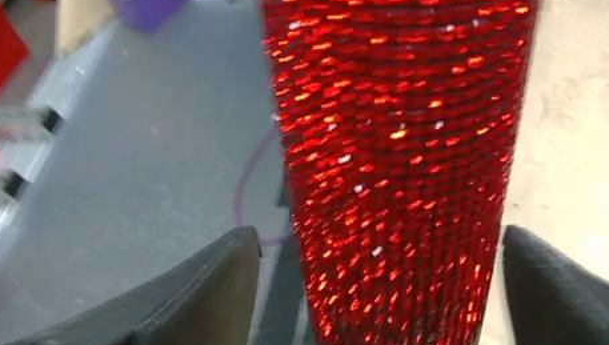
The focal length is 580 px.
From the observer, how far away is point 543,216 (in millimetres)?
540

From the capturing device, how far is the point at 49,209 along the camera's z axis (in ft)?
2.571

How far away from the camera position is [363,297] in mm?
108

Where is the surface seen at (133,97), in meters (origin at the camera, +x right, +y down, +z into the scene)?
(-0.237, -0.106, 0.856)

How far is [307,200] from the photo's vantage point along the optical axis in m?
0.102

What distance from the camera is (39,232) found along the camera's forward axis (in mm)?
767

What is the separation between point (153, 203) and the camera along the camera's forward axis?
2.377ft

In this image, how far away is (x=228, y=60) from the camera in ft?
2.729

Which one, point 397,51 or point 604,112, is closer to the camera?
point 397,51

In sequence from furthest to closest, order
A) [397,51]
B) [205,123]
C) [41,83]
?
[41,83], [205,123], [397,51]

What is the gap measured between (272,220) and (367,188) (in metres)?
0.556

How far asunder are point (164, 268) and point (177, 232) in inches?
1.75

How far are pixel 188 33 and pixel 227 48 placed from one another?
0.087 m

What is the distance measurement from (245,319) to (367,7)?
0.080 metres

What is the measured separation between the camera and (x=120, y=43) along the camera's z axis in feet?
3.106

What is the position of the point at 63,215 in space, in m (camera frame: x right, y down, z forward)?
(-0.297, 0.053, 0.769)

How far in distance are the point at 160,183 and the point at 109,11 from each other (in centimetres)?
38.8

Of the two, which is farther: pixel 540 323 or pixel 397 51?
pixel 540 323

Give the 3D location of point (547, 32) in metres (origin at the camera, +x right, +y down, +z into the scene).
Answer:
(0.294, -0.170, 0.667)

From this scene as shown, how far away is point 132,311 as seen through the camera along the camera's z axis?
9.5 centimetres

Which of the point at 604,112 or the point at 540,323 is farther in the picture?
the point at 604,112

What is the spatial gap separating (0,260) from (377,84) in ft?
2.573

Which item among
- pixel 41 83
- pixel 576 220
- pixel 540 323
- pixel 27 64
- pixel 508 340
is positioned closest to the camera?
pixel 540 323
